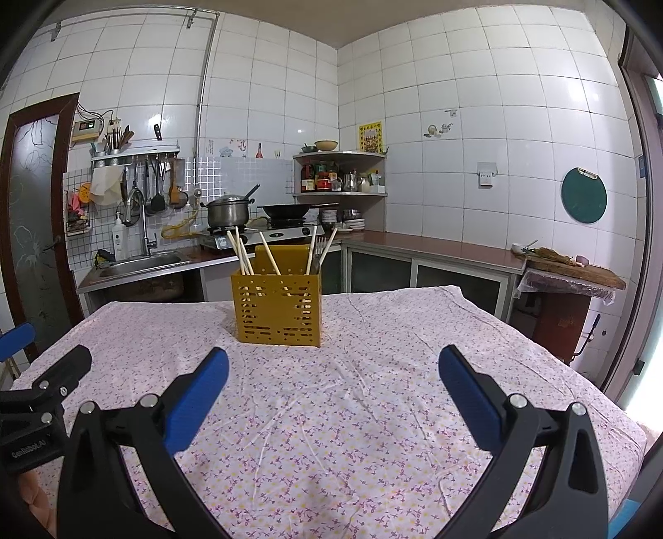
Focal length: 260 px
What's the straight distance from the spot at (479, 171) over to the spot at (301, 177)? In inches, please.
Somewhere around 54.0 in.

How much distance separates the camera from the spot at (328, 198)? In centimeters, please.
Roughly 213.2 cm.

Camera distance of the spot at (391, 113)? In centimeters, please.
About 175.6 cm from the camera.

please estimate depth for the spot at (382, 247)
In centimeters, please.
It's about 143.5 cm away.

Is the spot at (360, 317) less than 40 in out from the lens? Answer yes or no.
yes

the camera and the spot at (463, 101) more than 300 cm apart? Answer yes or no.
no

